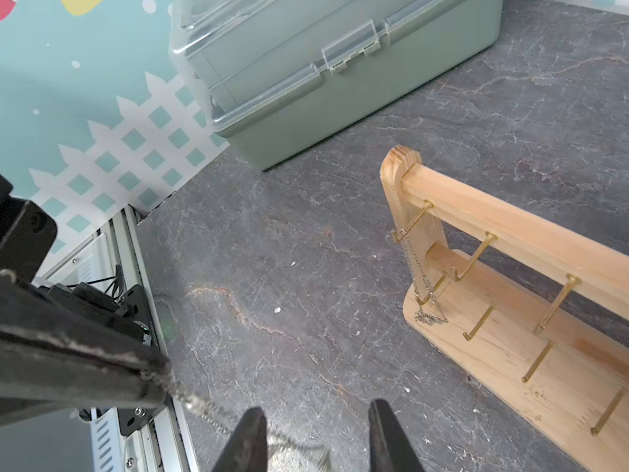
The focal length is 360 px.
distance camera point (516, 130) Point (516, 130) sits about 423 millimeters away.
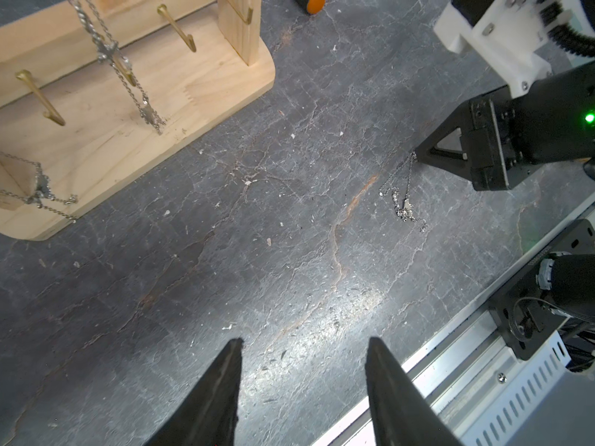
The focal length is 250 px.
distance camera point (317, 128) Point (317, 128) sits about 255 millimeters away.
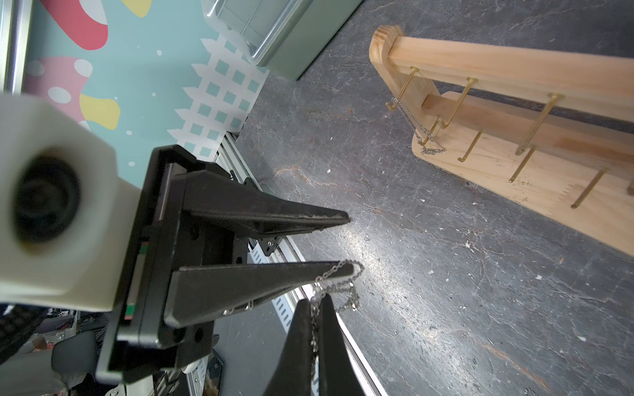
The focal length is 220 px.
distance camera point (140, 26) Point (140, 26) sits about 464 millimeters away.
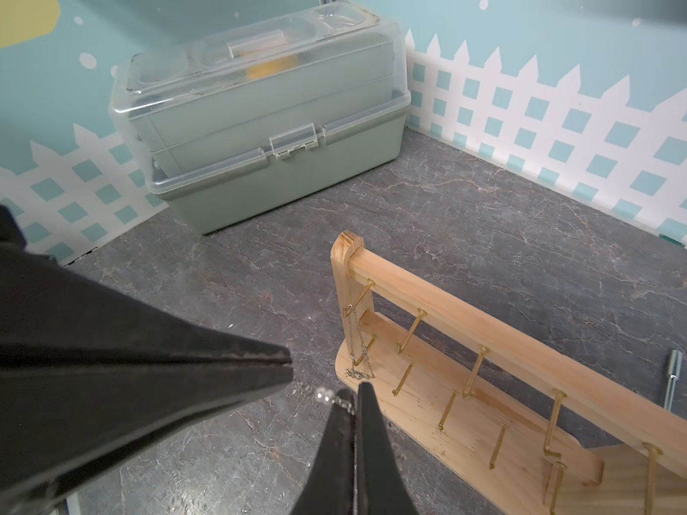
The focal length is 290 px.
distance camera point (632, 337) Point (632, 337) sits about 328 millimeters away.
